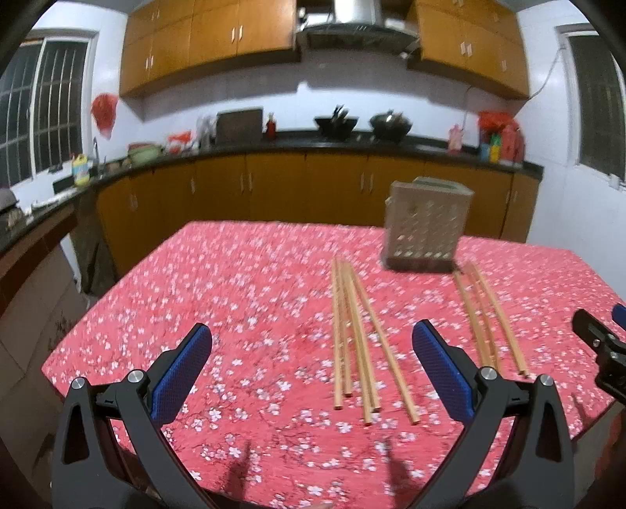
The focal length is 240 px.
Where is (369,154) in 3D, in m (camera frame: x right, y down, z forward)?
(0.341, -0.597, 1.329)

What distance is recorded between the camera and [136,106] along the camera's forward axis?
5.076 feet

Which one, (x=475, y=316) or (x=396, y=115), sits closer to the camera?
(x=475, y=316)

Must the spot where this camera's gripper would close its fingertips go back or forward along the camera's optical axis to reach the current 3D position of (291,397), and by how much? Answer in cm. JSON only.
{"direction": "forward", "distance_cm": 5.8}

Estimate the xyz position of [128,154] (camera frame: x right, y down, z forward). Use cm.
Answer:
(-165.5, -90.2, 157.0)

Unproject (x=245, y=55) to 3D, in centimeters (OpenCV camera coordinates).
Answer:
(-47.1, -140.2, 122.1)

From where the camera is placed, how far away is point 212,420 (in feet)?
0.53

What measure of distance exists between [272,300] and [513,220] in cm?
201.9

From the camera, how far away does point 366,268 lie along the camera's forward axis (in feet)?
1.25

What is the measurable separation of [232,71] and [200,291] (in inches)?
81.68

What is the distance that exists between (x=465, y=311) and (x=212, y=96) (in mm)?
2265

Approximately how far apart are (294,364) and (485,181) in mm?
1767

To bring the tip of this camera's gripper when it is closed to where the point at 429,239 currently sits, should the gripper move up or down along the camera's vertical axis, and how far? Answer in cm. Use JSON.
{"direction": "up", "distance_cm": 5.8}

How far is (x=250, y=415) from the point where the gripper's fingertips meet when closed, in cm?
12.4

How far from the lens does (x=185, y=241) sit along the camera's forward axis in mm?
468

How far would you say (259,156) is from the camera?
4.480 ft

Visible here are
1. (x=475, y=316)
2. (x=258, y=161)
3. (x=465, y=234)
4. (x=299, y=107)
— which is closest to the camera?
(x=475, y=316)

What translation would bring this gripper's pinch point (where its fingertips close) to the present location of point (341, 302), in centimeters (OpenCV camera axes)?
(3.7, 2.8, 17.4)

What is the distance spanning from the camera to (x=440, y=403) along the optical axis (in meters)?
0.17

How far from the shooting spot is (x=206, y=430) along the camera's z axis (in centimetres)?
15.1

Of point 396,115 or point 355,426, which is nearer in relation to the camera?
point 355,426

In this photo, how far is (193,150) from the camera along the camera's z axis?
1.60 meters

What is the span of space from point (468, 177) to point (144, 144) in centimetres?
259.0

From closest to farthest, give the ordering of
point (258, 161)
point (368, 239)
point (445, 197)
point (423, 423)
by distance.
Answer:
point (423, 423) → point (445, 197) → point (368, 239) → point (258, 161)

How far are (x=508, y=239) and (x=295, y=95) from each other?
82.84 inches

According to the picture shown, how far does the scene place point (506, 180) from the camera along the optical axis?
129.0cm

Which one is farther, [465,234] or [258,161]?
[465,234]
